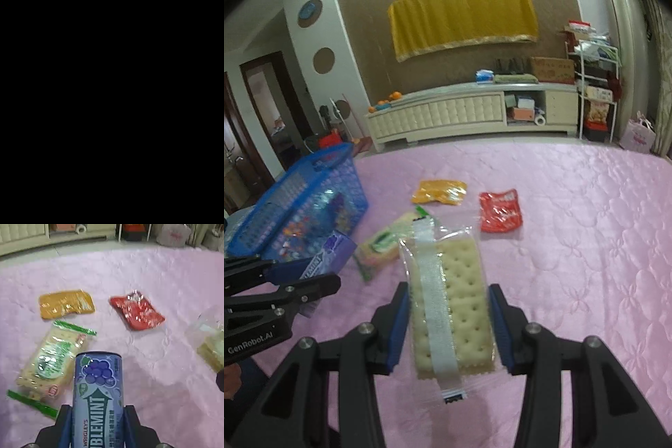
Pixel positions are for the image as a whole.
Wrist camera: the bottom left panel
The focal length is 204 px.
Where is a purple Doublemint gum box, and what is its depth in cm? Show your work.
Position in the image: (97, 420)
Edge pixels: (72, 418), (123, 418)
Size in pixels = 123 - 72 = 51 px
Actual size: about 2.7 cm
Depth = focal length * actual size / size in pixels = 204 * 2.7 / 51 = 10.8 cm
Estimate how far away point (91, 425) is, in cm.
10.0
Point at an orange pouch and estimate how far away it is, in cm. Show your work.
Position in the image: (66, 304)
Edge pixels: (39, 308), (92, 299)
Size in pixels = sqrt((92 - 39)^2 + (308 - 299)^2) = 54 px
Actual size: about 8.9 cm
Depth = focal length * actual size / size in pixels = 204 * 8.9 / 54 = 33.6 cm
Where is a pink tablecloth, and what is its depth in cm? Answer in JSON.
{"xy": [192, 290], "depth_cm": 38.1}
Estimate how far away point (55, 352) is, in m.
0.252
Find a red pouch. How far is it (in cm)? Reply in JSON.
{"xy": [138, 312], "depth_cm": 31.3}
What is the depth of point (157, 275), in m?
0.404
